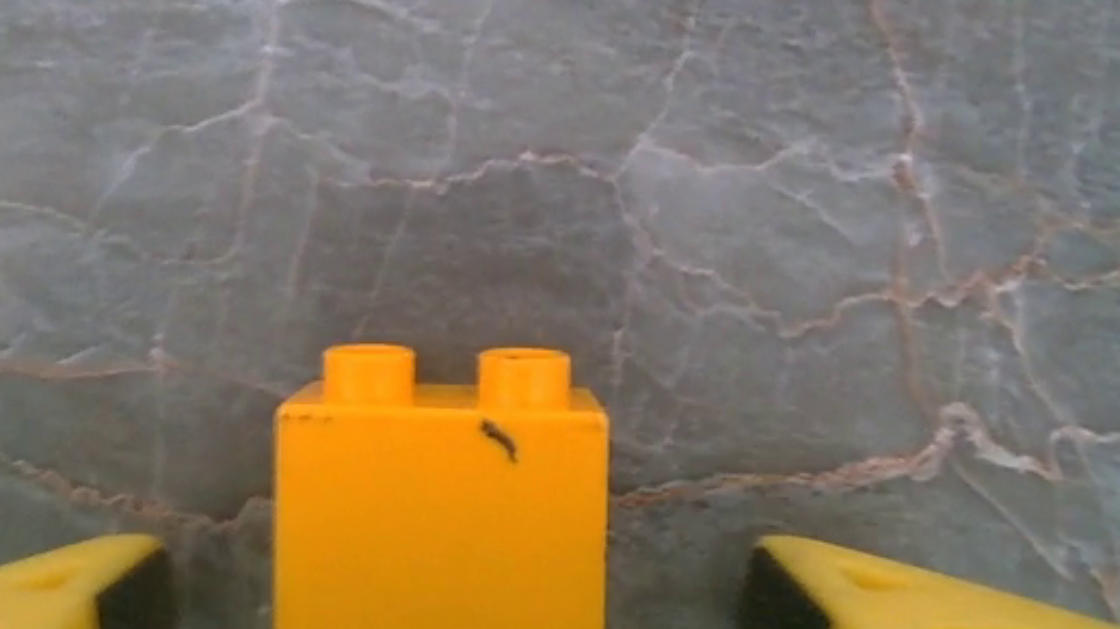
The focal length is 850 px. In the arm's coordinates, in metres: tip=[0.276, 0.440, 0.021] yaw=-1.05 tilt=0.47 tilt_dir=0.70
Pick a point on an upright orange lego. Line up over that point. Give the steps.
Upright orange lego: at (442, 550)
Going straight down, the gripper lands at: (457, 574)
Offset right in the picture ~ 0.000 m
Offset up in the picture ~ 0.008 m
Picture right, in the arm's axes = (cos(yaw), sin(yaw)) = (cos(-1.05), sin(-1.05)) = (0.498, -0.867)
Picture up, in the arm's axes = (-sin(yaw), cos(yaw)) = (0.867, 0.498)
Move = offset right * picture right + offset up * picture up = 0.000 * (0.498, -0.867) + 0.008 * (0.867, 0.498) = (0.007, 0.004) m
New position = tip + move = (0.276, 0.440) + (0.007, 0.004) = (0.283, 0.444) m
Length of the move = sqrt(0.007**2 + 0.004**2) = 0.008 m
Lined up to begin with (within 0.02 m)? 0.008 < 0.02, so yes
